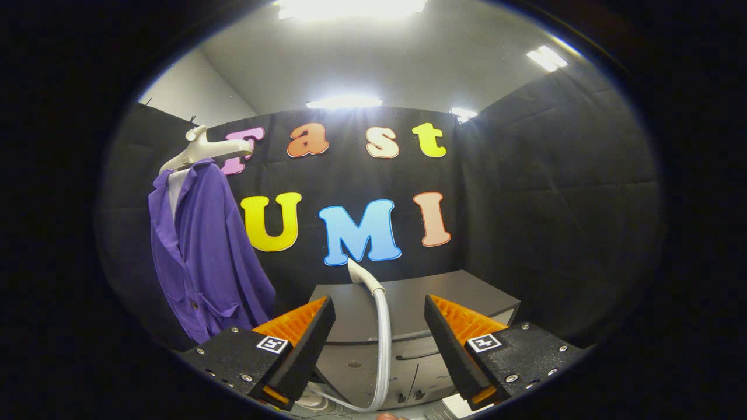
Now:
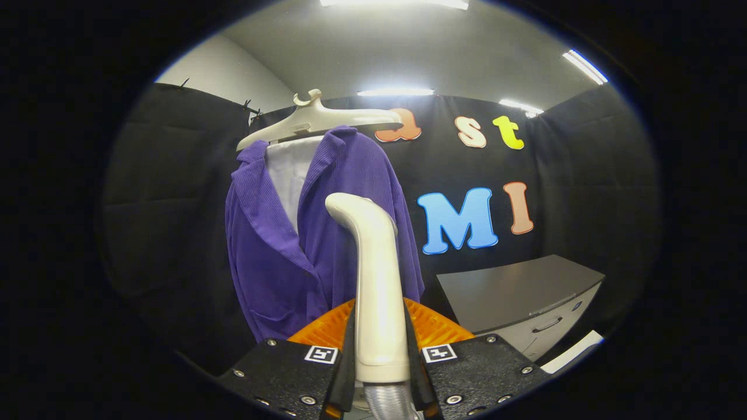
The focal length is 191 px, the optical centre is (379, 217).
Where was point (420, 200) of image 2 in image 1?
[321, 214]
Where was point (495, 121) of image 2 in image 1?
[415, 129]
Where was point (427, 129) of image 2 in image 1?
[335, 143]
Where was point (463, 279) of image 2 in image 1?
[334, 291]
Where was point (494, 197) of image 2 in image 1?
[399, 209]
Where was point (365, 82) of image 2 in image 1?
[312, 93]
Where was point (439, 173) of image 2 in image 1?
[344, 186]
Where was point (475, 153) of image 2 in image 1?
[387, 164]
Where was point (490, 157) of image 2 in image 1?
[404, 167]
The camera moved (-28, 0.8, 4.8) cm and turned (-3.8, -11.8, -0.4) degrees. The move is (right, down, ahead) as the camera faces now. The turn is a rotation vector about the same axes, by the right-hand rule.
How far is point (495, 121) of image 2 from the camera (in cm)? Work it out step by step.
Same point in image 1: (415, 129)
Lens distortion: too large to triangulate
Depth by eye ≈ 84.7 cm
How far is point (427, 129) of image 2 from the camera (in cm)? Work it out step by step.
Same point in image 1: (335, 143)
Lens distortion: too large to triangulate
Depth by eye ≈ 88.3 cm
